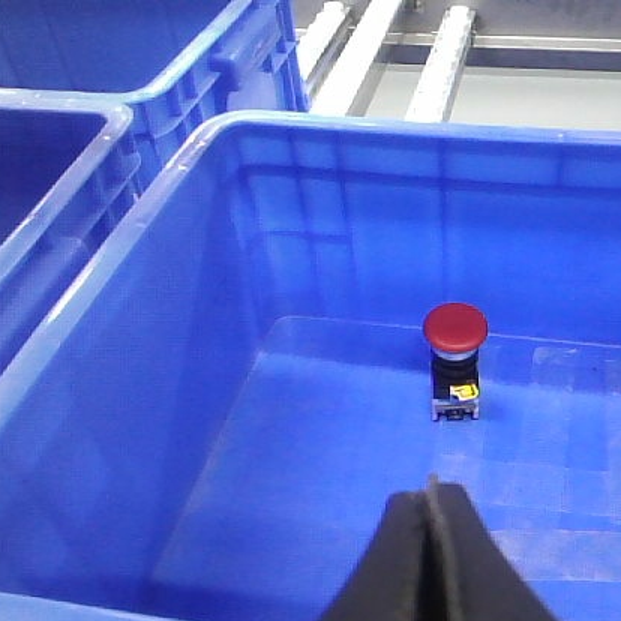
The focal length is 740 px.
> Right or left: which way to slide the gripper toward the box at pixel (389, 135)?
Left
> Determine the axial distance between the fingertips and the box at pixel (389, 135).
Around 35.1 cm
> In the camera's picture, would you move the gripper up or down to point at the box at pixel (389, 135)?
Up
